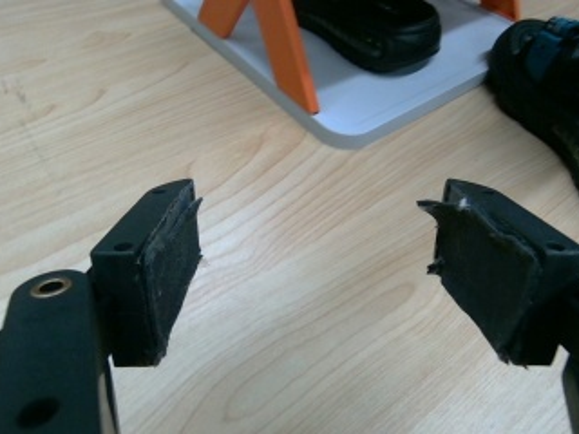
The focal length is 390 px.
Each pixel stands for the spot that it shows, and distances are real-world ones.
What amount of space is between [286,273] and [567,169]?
201 millimetres

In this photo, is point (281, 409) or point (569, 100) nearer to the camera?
point (281, 409)

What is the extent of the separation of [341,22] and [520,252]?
0.880 ft

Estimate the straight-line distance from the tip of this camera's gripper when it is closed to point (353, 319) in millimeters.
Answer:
92

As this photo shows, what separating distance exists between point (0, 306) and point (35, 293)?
0.14 meters

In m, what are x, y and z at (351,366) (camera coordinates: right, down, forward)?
(0.027, 0.064, 0.167)

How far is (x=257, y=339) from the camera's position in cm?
17.2

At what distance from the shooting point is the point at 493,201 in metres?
0.09

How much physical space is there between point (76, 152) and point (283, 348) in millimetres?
169

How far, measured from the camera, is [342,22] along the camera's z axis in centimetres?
29.4

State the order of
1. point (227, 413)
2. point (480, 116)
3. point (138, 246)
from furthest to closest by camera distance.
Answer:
point (480, 116) > point (227, 413) > point (138, 246)

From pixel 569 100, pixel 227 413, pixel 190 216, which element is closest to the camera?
pixel 190 216

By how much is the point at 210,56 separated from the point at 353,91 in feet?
0.38

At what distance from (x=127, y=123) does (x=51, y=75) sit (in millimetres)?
82

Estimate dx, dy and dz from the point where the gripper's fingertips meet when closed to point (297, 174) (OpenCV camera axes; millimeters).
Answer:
(0, -21, 127)

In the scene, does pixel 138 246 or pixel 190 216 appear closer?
pixel 138 246

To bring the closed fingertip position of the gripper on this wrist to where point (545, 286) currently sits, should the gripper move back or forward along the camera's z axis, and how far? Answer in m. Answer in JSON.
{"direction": "back", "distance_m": 0.036}

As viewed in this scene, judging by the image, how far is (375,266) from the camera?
0.20m

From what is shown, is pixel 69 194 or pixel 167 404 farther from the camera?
pixel 69 194

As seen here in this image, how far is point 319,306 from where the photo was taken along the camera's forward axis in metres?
0.18

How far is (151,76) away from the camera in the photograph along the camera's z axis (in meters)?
0.28

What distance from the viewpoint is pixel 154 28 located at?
32.6 cm

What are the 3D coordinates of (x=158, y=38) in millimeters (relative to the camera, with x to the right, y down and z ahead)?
(-106, -144, 316)

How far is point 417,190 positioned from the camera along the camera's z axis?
23.3cm

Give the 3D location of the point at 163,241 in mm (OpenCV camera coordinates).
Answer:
(-26, 5, 82)

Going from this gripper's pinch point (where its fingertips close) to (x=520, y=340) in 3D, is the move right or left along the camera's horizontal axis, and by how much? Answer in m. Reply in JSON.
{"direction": "right", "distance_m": 0.040}

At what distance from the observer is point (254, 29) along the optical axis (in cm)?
31.3
